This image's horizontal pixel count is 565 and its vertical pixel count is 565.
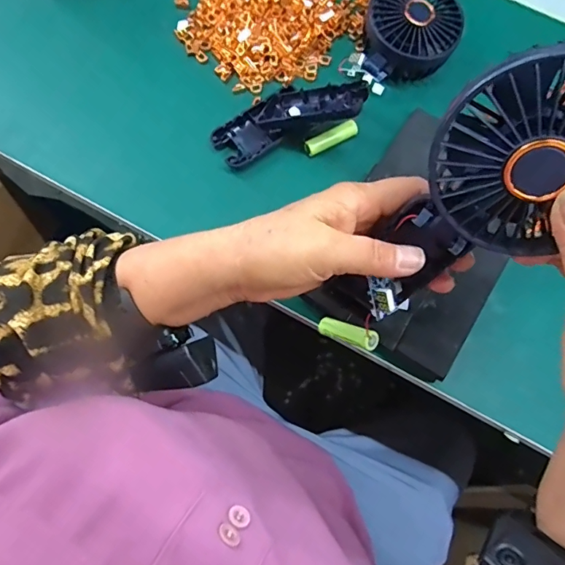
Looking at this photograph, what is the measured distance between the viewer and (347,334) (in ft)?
1.095

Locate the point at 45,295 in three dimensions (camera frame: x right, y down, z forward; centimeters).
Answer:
(-14.1, 0.8, 25.9)

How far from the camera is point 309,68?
427mm

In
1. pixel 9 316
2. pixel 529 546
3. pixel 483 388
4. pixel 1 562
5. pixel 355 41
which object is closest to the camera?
pixel 1 562

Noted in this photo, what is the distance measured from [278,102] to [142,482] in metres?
0.333

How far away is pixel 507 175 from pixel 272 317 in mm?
915

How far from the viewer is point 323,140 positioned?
0.402m

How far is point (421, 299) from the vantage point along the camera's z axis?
354mm

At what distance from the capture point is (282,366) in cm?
109.6

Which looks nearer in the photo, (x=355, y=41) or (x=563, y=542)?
(x=563, y=542)

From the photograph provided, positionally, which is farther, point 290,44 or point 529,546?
point 290,44

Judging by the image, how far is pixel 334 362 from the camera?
109.5 centimetres

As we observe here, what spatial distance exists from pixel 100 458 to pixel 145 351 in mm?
82

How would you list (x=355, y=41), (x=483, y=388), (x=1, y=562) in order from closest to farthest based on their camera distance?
(x=1, y=562), (x=483, y=388), (x=355, y=41)

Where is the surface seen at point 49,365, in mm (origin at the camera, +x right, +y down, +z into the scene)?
(-143, 51, 267)

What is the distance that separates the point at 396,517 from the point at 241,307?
32.1 centimetres

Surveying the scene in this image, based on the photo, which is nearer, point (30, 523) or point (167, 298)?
point (30, 523)

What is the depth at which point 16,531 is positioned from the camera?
0.170m

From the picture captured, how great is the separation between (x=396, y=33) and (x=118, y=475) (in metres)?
0.409

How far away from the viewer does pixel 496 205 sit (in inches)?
7.94

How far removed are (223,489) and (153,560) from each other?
0.061 meters

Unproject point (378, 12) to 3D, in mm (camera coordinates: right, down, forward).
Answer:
(85, -240, 392)

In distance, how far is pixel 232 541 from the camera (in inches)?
8.81
